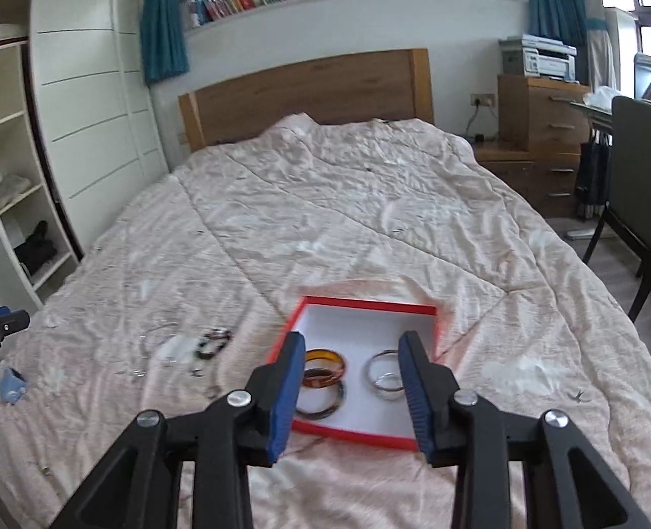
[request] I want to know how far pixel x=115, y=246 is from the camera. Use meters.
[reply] Approximately 0.93 m
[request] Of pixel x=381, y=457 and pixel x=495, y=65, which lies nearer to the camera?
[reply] Pixel x=381, y=457
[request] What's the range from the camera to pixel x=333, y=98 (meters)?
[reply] Approximately 1.62 m
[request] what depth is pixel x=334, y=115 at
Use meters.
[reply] Approximately 1.68 m
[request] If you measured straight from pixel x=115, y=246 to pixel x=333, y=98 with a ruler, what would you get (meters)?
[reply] Approximately 1.38 m
